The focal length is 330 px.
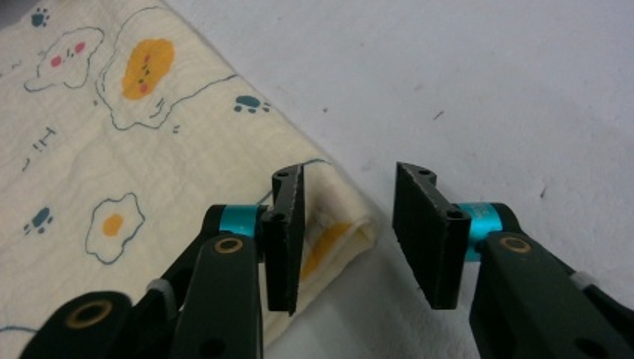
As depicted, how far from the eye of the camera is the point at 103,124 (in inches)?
6.56

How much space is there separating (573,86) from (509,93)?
0.019 m

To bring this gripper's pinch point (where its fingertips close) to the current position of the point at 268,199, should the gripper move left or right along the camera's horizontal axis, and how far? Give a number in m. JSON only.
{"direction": "left", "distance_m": 0.023}

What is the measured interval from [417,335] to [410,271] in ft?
0.060

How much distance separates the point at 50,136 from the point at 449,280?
0.218 meters

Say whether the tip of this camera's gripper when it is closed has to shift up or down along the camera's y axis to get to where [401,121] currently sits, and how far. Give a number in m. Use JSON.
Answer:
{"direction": "up", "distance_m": 0.028}

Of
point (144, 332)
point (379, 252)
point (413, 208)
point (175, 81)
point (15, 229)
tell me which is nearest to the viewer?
point (144, 332)

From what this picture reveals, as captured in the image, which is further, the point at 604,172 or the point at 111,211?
the point at 111,211

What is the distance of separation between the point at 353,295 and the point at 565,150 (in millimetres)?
81

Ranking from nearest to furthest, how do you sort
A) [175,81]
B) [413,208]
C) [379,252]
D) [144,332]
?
[144,332] < [413,208] < [379,252] < [175,81]

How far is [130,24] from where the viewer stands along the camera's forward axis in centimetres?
17.4

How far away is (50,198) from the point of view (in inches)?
6.46

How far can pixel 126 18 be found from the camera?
178 millimetres

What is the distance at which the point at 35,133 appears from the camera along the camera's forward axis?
18.9cm

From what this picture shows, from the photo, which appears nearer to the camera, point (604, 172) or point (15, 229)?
point (604, 172)

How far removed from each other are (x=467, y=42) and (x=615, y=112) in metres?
0.054

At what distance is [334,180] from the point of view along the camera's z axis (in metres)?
0.103

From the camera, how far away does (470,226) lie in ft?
0.219

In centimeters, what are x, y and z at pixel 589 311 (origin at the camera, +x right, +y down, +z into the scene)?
(4.2, 2.0, 4.9)

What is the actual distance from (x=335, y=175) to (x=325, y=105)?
4.5 cm

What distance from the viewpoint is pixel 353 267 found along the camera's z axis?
107 mm

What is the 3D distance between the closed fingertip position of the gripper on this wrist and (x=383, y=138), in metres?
0.029

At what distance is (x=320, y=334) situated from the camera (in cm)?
10.2

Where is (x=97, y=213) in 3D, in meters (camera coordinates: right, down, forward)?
(-0.100, 0.016, 0.148)

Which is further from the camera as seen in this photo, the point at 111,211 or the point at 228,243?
the point at 111,211

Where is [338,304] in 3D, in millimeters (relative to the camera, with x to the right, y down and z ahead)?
(7, 40, 104)

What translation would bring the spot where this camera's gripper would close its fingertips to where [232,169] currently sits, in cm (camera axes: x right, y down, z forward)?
(-3.9, -1.0, 0.5)
